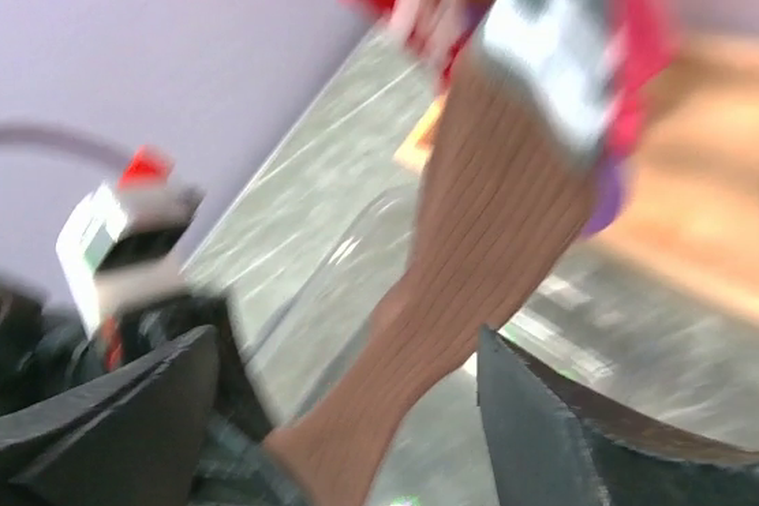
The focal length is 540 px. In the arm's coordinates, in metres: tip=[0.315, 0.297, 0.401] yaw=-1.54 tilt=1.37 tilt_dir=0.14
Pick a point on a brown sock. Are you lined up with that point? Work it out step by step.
Brown sock: pixel (505, 203)
Going straight down, the gripper lands at: (569, 480)
Gap right in the image ≈ 0.042 m (measured parallel to the ground, though from here the point appears left of the landing spot)
Gap up in the image ≈ 0.056 m
Image right, in the arm's axes = (cos(yaw), sin(yaw)) = (cos(-1.54), sin(-1.54)) = (0.031, -1.000)
Image up, in the arm's axes = (-sin(yaw), cos(yaw)) = (1.000, 0.031)
Move = gap right × image right + gap up × image up = 0.042 × (0.031, -1.000) + 0.056 × (1.000, 0.031) = (0.057, -0.040) m
New position = tip + move = (0.315, 0.297) + (0.057, -0.040) = (0.372, 0.257) m
Distance to move = √(0.057² + (-0.040)²) = 0.070 m
Lined up (within 0.02 m)? 0.070 ≥ 0.02, so no
